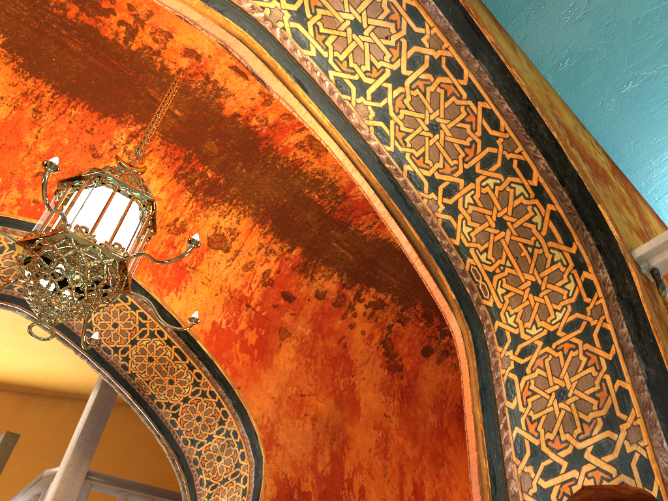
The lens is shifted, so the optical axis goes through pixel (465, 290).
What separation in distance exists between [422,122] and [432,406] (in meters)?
3.81

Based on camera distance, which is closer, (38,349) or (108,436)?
(38,349)

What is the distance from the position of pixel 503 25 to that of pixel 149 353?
3.78 metres

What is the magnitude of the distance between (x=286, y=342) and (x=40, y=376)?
28.5ft

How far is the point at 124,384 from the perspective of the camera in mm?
4889

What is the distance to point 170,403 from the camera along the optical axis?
481cm

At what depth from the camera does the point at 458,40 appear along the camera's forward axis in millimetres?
3028

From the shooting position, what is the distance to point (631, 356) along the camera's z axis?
261cm

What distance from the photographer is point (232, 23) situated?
3.11 meters

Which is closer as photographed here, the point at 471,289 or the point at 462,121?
the point at 462,121

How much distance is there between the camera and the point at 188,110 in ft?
14.3

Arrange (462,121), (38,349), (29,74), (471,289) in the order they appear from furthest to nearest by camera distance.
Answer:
1. (38,349)
2. (29,74)
3. (471,289)
4. (462,121)

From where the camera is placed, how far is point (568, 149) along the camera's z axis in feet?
10.1

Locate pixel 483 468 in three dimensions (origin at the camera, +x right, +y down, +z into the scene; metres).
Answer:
(0.09, 0.92, 2.89)

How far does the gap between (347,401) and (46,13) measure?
3767 mm

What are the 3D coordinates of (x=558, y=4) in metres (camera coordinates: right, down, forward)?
(0.50, -1.68, 3.27)

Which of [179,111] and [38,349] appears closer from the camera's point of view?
[179,111]

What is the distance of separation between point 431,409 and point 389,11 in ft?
14.2

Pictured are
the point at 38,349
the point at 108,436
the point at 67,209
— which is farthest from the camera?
the point at 108,436

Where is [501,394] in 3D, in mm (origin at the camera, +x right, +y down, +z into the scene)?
(193, 571, 3048)

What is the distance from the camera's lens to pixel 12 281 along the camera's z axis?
2.76 m

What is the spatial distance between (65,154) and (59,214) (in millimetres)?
1806

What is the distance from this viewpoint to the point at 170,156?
14.7ft
